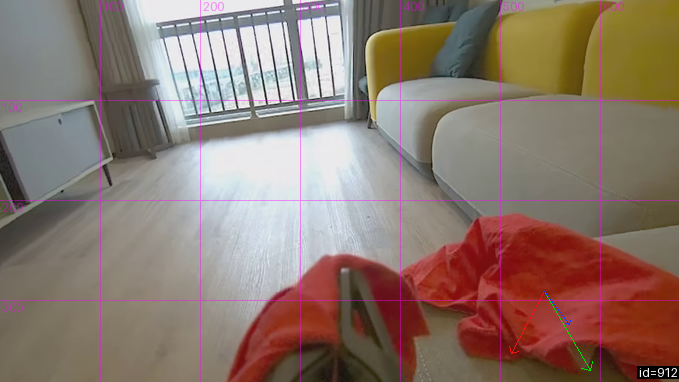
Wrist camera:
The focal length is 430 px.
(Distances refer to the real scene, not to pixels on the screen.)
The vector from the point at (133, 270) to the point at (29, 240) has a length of 0.79 m.
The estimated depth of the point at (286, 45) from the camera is 3.88 m.
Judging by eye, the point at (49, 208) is 2.32 m from the camera.
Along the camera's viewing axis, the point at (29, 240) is 1.88 m out.
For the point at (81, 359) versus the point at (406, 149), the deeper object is the point at (406, 149).
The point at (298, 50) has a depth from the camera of 3.91 m.
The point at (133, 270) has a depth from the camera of 1.47 m.
